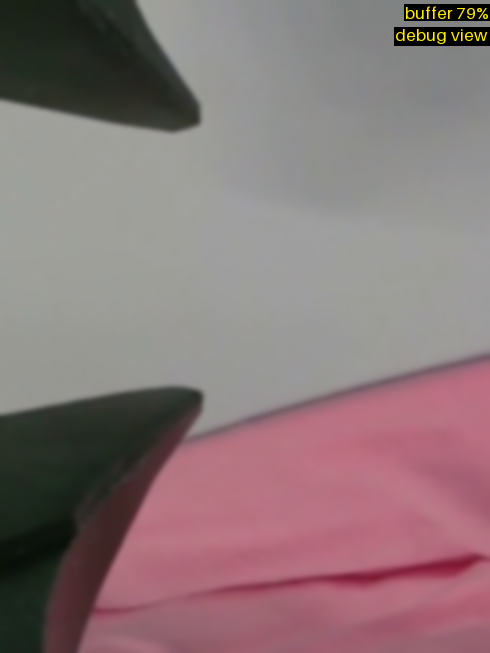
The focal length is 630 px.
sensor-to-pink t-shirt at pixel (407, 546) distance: 32 centimetres
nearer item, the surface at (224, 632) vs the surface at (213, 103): The surface at (213, 103)
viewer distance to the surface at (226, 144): 22 centimetres
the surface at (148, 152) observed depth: 23 centimetres
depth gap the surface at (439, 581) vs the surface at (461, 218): 11 centimetres
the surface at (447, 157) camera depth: 20 centimetres
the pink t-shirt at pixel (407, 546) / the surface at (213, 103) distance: 24 centimetres
